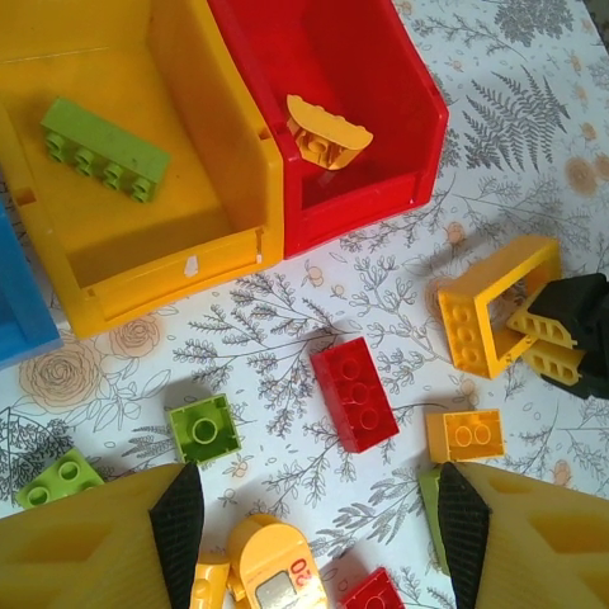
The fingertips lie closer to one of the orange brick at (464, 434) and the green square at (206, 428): the green square.
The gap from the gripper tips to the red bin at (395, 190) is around 26 cm.
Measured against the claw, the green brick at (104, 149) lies left.
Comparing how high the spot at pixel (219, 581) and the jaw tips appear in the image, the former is lower.
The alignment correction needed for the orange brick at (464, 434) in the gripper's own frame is 10 cm to the right and 15 cm down.
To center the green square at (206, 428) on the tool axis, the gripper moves 6 cm to the left and 10 cm down.
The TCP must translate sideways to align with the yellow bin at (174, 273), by 7 cm to the left.
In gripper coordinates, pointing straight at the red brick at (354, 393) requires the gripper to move down.
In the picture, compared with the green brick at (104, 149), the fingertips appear lower.
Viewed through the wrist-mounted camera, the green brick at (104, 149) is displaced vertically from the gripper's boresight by 3 cm up.
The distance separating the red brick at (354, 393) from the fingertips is 21 cm.
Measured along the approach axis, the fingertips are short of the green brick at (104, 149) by 20 cm.
